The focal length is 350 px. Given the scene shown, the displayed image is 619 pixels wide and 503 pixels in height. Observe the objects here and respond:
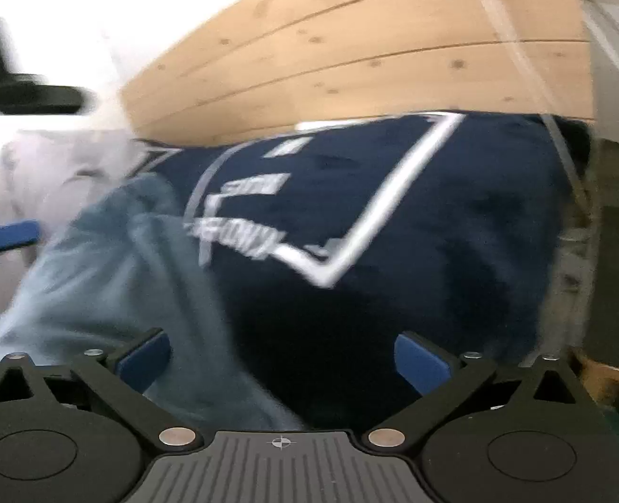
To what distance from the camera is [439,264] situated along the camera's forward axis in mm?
228

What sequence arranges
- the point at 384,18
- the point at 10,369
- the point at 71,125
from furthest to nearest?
the point at 71,125 → the point at 384,18 → the point at 10,369

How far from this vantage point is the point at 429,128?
316 mm

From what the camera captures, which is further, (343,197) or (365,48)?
(365,48)

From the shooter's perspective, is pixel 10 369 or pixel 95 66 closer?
pixel 10 369

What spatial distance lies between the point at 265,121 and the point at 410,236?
585 millimetres

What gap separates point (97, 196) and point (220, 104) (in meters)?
0.379

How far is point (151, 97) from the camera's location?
101.5 cm

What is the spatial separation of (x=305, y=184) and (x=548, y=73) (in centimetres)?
34.1

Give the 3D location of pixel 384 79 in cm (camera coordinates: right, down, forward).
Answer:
(11.9, -26.3, 49.8)

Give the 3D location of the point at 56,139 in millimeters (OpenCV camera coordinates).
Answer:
(-645, -292, 717)

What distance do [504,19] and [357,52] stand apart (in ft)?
0.795

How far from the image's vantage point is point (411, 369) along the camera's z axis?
0.117 metres

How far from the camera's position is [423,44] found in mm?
419

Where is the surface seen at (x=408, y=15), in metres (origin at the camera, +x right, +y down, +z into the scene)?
(0.143, -0.324, 0.403)

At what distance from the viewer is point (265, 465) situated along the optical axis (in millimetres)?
50

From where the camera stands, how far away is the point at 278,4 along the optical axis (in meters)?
0.519

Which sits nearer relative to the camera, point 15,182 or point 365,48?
point 365,48

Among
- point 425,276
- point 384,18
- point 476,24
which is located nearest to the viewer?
point 425,276

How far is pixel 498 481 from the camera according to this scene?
0.142 ft

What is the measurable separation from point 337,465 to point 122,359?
0.069 m

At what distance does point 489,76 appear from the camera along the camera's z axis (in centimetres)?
38.8

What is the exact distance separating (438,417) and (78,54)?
1584 mm
